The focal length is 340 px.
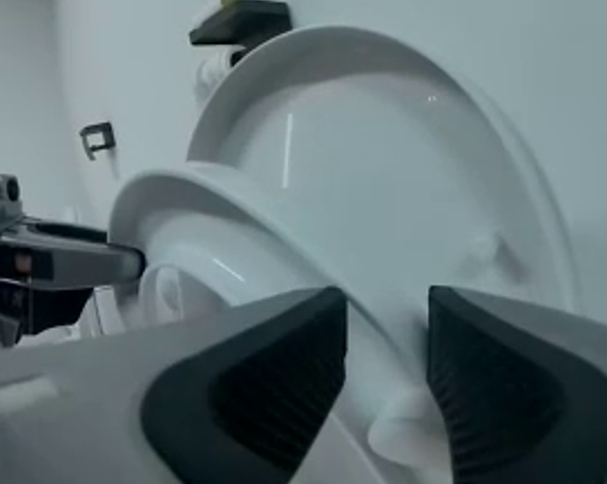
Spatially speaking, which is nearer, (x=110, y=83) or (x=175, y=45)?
(x=175, y=45)

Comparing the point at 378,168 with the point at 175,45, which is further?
the point at 175,45

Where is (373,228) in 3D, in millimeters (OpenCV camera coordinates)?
(50, -8, 243)

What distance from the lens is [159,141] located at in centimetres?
95.6

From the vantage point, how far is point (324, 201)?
0.268 m

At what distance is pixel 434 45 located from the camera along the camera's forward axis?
31.7cm

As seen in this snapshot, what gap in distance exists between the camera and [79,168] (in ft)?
6.519

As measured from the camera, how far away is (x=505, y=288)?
18.6 cm

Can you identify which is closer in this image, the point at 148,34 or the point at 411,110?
the point at 411,110

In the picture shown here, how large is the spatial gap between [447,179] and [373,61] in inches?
3.69

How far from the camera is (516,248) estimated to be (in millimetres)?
171

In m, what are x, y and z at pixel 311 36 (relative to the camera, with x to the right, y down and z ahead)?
(0.000, -0.139, 0.206)

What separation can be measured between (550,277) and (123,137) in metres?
1.363

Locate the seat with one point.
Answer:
(206,228)

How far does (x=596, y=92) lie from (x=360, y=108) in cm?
24.5

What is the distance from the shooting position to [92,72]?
51.59 inches

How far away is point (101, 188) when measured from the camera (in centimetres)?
167.7

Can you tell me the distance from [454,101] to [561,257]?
4.25 inches
